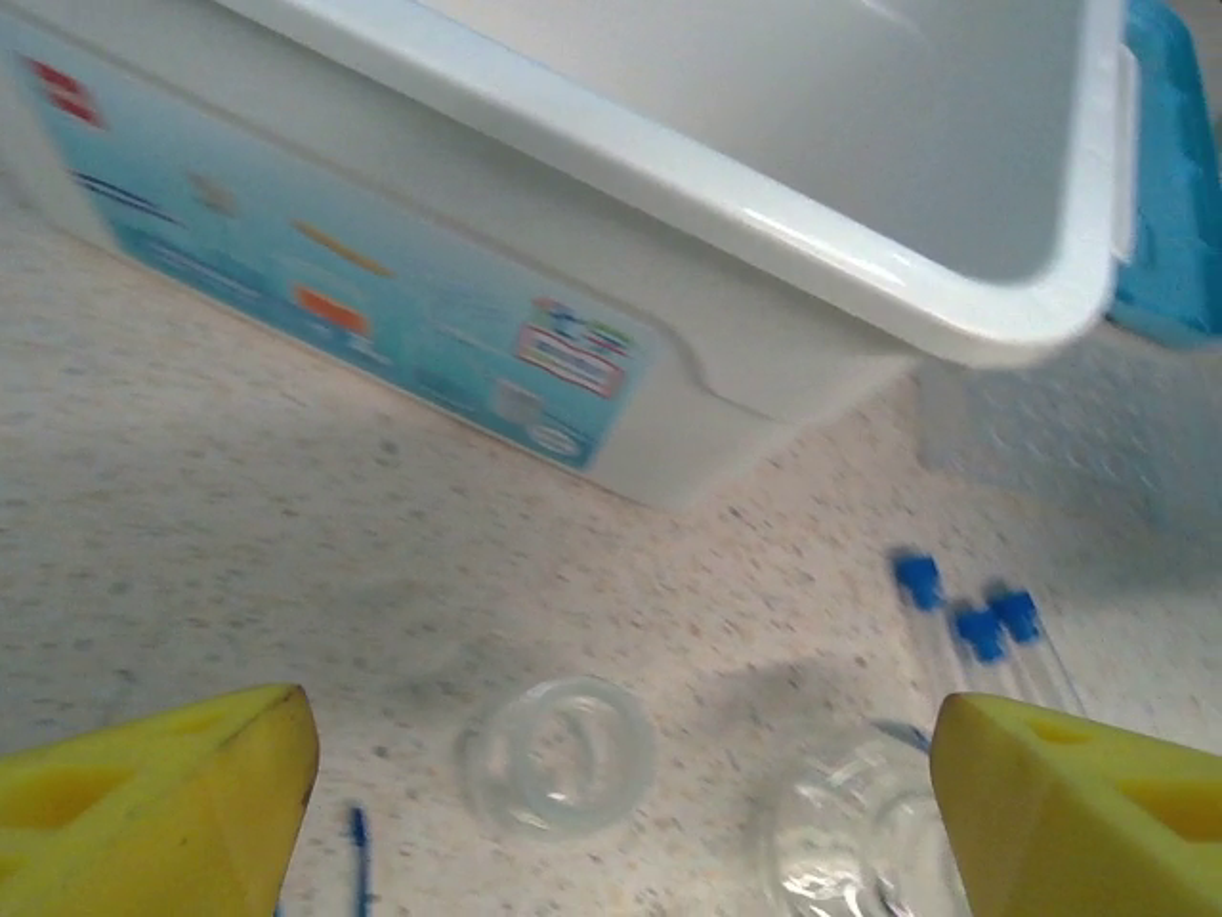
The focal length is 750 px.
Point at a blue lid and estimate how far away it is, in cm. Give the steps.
Position in the image: (919, 577)
Opposite edges: (918, 554), (918, 608)
Apparent size = 608 - 554 = 54 px
Real size ~ 2.1 cm
Distance from the camera = focal length * real size / apparent size = 750 * 2.1 / 54 = 29.2 cm
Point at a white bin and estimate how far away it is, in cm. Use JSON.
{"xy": [642, 237], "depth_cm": 14.7}
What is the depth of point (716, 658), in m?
0.271
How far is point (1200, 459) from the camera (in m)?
0.382
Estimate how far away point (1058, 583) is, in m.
0.325
